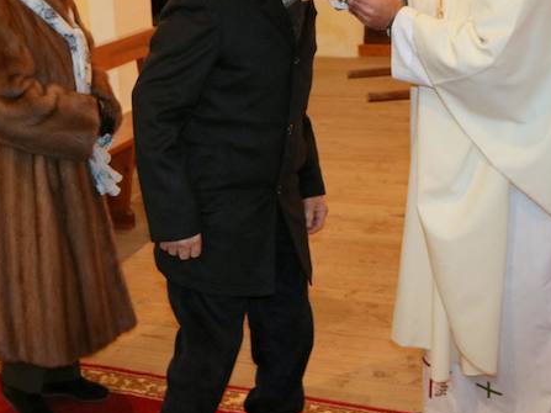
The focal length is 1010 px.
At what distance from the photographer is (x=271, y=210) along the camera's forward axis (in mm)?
2557

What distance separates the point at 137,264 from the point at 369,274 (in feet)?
3.42

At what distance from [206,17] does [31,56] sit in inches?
28.0

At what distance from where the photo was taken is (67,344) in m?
3.04

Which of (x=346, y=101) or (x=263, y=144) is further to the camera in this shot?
(x=346, y=101)

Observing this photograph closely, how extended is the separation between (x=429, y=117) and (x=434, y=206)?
22 centimetres

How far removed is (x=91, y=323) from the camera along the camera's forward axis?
3103 mm

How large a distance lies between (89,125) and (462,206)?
108 cm

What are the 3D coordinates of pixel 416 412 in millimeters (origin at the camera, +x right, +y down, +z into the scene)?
(435, 641, 3251)

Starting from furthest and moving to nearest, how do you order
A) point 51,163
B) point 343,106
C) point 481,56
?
point 343,106, point 51,163, point 481,56

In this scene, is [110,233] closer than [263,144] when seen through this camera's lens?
No

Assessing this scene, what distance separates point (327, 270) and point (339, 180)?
1.40m

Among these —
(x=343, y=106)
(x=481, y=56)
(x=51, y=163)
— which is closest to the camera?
(x=481, y=56)

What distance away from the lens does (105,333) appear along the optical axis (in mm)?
3141

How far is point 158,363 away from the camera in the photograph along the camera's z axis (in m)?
3.63

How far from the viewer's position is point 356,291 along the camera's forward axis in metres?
4.25

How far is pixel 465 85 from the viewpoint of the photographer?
8.00ft

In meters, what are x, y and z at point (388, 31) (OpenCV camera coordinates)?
(0.29, -0.44, 2.58)

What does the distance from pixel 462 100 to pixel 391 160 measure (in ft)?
12.2

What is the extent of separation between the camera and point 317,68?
31.0 feet

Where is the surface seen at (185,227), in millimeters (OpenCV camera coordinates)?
(-216, 50, 2429)

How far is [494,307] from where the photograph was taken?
2.54 m

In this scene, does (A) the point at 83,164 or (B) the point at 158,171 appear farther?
(A) the point at 83,164
